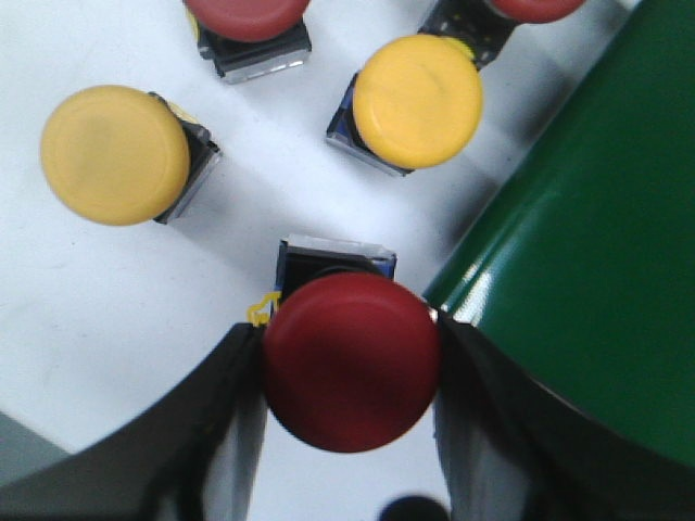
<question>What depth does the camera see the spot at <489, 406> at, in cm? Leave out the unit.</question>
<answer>8.0</answer>
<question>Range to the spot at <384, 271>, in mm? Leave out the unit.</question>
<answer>161</answer>
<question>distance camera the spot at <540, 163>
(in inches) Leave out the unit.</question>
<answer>6.8</answer>
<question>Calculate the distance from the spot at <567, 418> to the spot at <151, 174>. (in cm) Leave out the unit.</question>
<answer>12.0</answer>
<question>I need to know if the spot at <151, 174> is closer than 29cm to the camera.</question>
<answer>Yes.</answer>
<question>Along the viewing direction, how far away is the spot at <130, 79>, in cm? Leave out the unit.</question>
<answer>21.8</answer>
